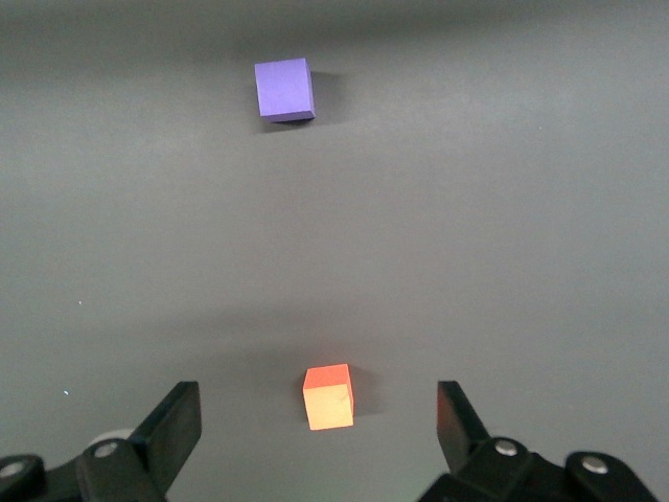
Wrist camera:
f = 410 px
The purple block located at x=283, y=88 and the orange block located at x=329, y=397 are 0.399 m apart.
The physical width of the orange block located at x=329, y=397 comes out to 0.068 m.
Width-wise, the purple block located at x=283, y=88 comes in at 0.065 m.
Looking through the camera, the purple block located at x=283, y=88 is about 0.478 m away.
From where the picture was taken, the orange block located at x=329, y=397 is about 0.543 m away.
